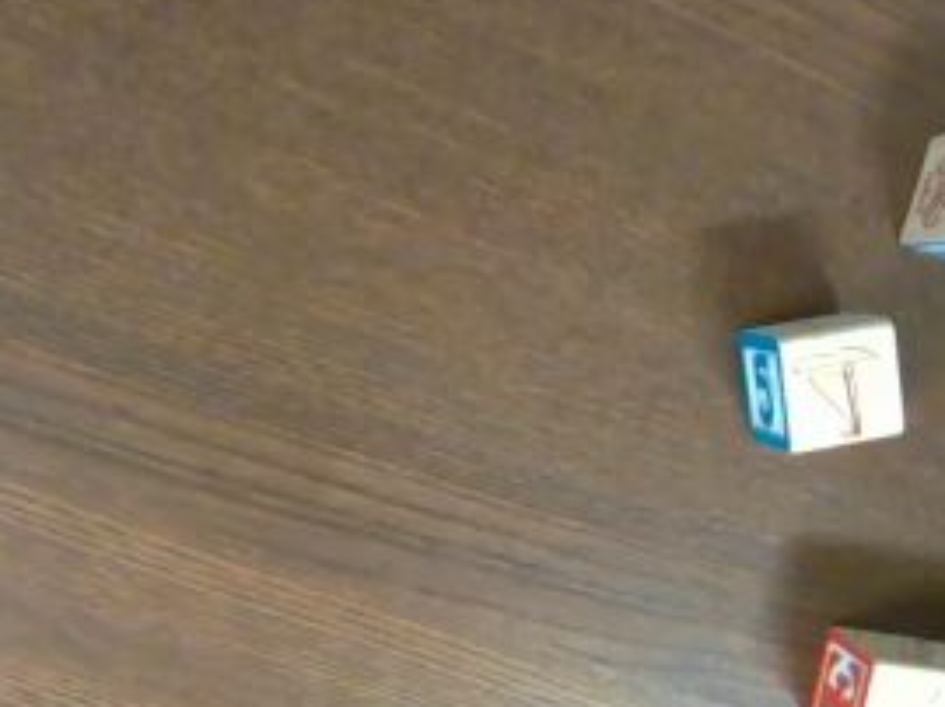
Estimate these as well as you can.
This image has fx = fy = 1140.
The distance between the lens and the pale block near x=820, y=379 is 28 centimetres.
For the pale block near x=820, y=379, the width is 4 centimetres.
